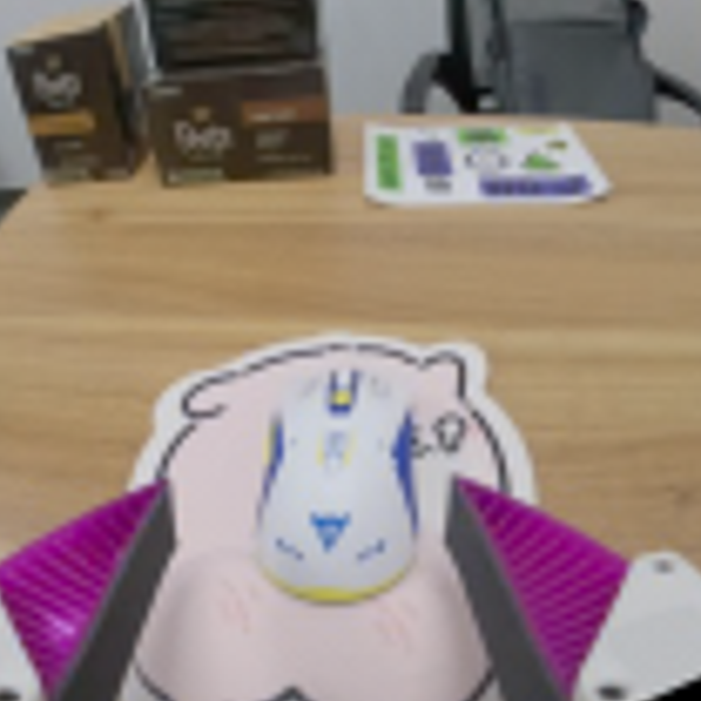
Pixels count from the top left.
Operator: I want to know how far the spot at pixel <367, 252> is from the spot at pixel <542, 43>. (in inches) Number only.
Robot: 32.2
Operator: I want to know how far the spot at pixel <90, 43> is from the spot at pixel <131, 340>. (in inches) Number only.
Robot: 10.5
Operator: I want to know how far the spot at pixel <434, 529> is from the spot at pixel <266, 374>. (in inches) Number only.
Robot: 5.1
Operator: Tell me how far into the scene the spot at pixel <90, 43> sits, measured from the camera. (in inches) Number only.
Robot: 16.2
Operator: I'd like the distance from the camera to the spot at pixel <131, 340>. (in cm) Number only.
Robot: 35.3
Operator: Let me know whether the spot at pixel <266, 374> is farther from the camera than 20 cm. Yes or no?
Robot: yes
